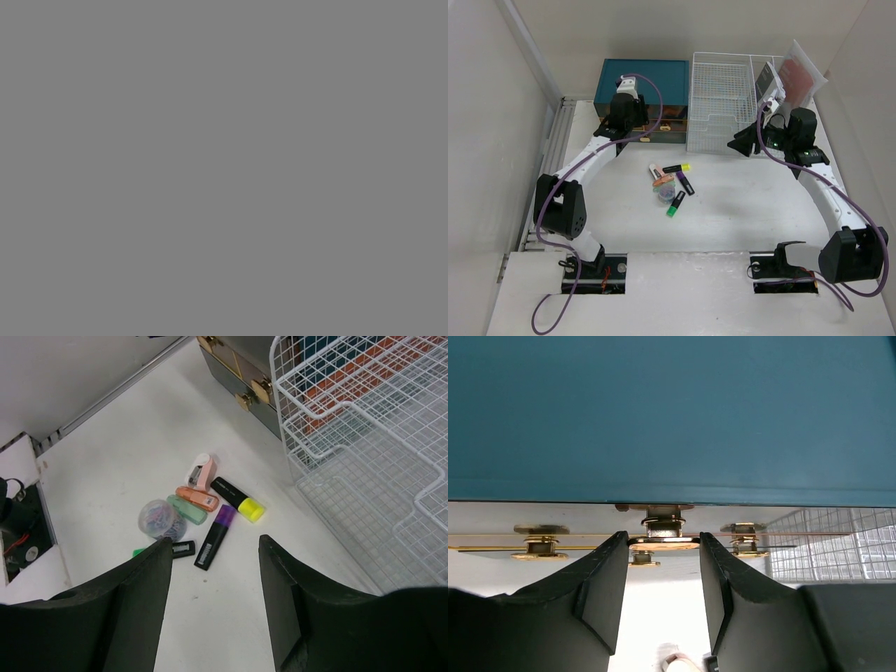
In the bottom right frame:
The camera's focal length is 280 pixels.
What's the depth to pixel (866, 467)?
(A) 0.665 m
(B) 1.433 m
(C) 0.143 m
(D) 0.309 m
C

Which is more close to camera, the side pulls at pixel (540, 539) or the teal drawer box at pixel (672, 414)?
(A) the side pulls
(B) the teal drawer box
B

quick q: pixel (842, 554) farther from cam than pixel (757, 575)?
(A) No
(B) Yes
B

